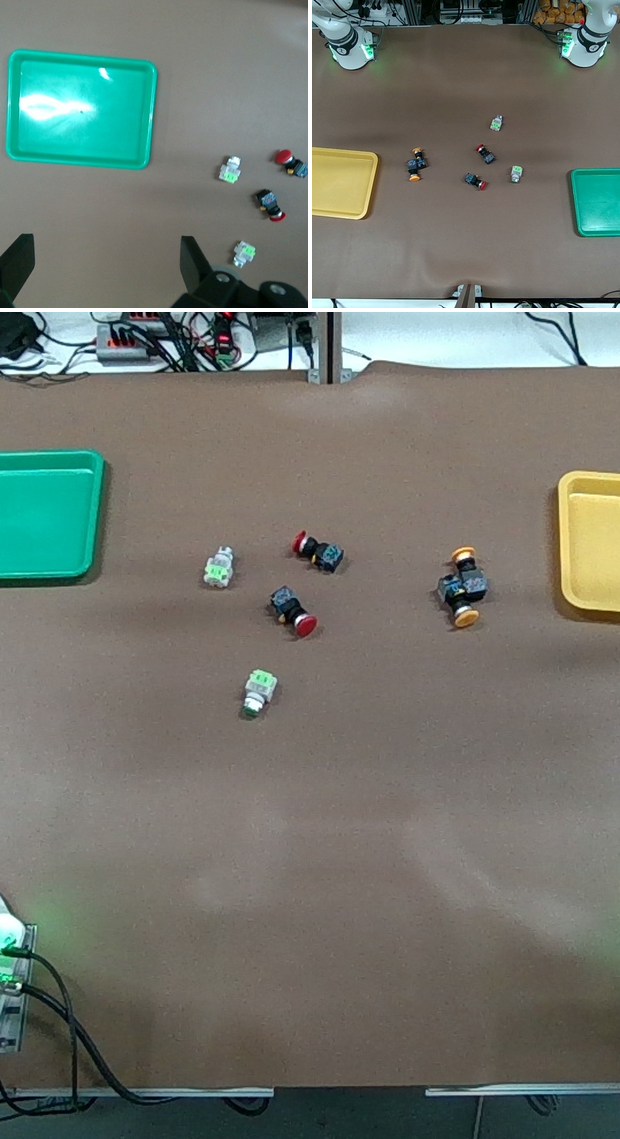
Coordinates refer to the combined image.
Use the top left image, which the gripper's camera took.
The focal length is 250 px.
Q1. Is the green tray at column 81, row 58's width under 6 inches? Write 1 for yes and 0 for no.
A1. 0

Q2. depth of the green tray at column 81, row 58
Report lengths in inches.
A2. ~22.0 inches

